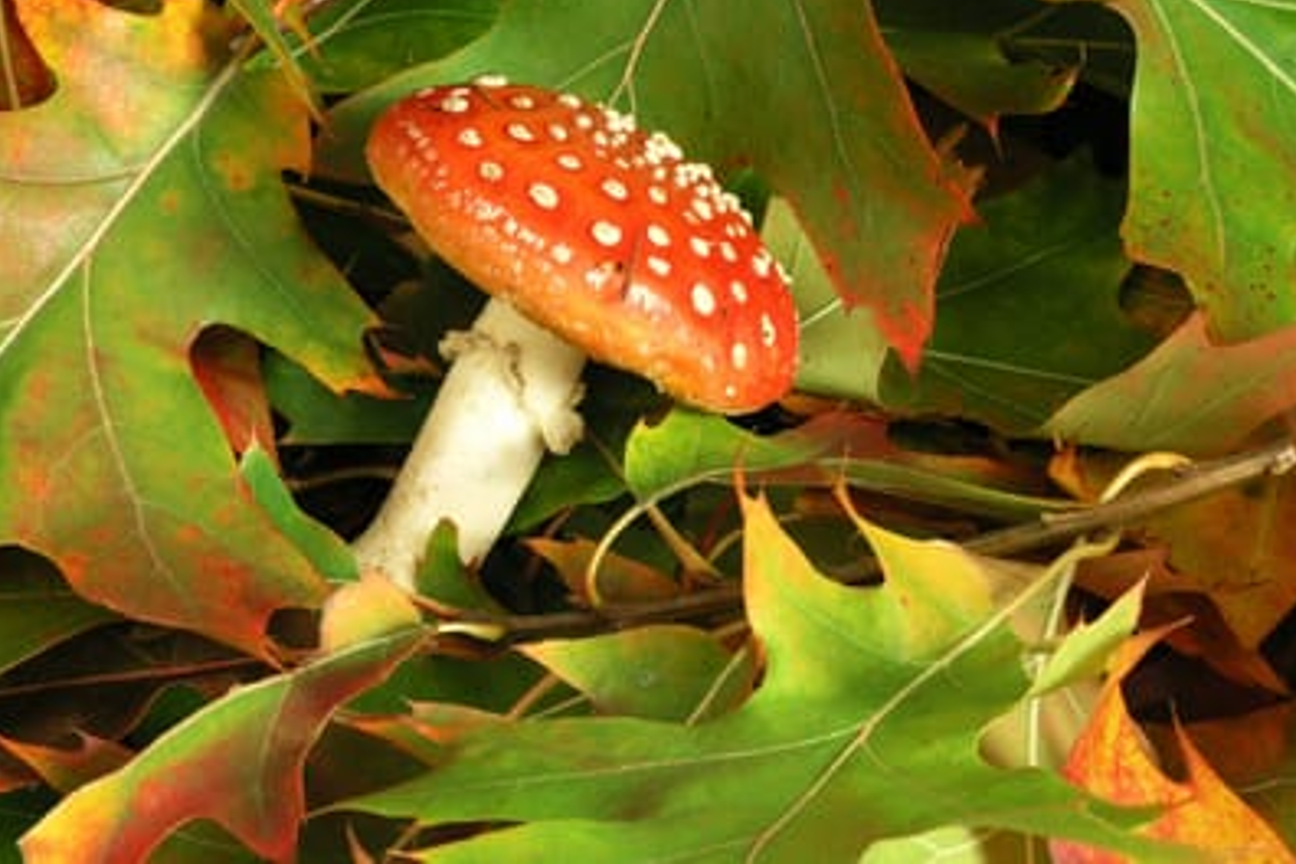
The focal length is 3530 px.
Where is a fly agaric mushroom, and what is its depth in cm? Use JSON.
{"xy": [564, 292], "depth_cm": 52.8}
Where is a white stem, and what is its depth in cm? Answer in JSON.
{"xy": [479, 440], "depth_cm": 56.8}
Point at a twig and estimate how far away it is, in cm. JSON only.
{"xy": [983, 541], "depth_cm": 53.7}
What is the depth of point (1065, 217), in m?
0.590
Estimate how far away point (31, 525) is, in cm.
54.0
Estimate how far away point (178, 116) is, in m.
0.573
